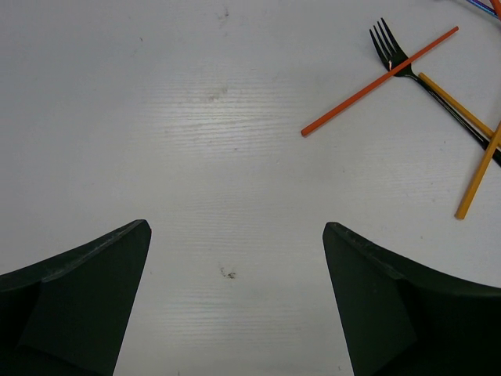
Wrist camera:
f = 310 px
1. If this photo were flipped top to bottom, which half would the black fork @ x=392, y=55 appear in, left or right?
right
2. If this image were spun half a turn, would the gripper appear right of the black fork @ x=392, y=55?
yes
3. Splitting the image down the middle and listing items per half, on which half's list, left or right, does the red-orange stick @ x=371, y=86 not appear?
left
